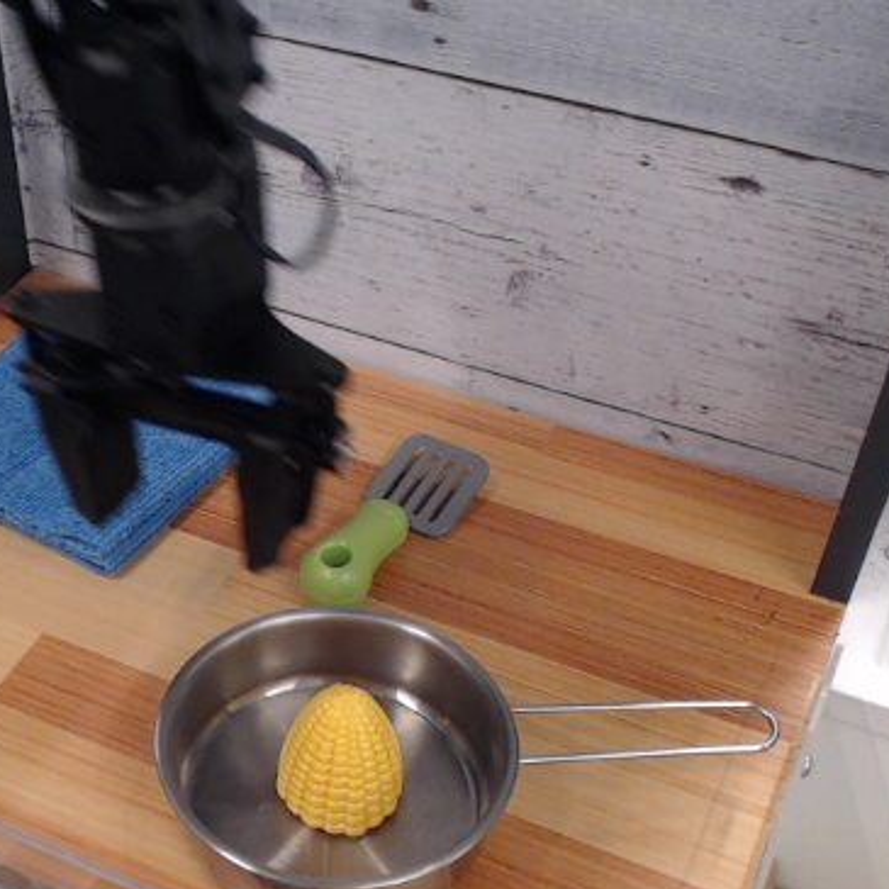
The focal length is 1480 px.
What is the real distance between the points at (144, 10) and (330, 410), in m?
0.107
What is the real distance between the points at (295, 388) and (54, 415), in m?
0.078
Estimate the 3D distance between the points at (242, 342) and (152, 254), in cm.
3.8
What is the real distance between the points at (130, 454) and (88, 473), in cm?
2.3
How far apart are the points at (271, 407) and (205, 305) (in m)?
0.032
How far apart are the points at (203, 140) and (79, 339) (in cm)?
7.1
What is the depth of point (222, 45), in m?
0.336
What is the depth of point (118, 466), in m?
0.444
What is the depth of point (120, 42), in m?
0.345
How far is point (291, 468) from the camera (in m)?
0.393
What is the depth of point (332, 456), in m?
0.391
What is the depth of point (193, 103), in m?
0.346
